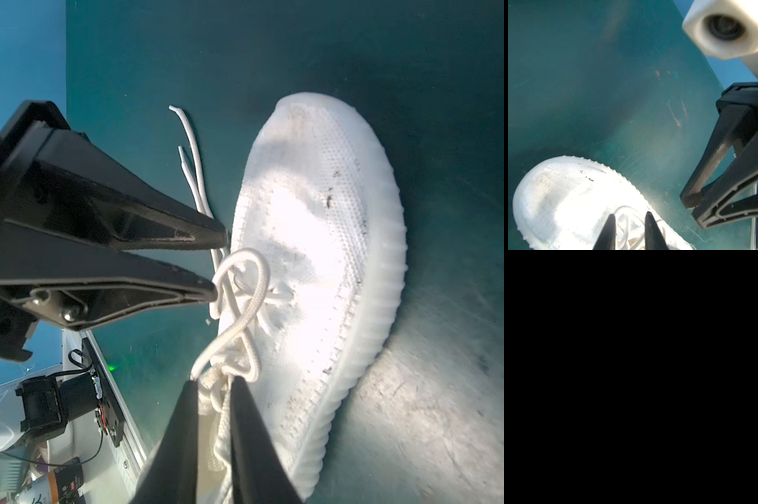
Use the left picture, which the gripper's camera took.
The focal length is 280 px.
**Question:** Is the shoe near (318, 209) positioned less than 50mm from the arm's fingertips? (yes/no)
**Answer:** no

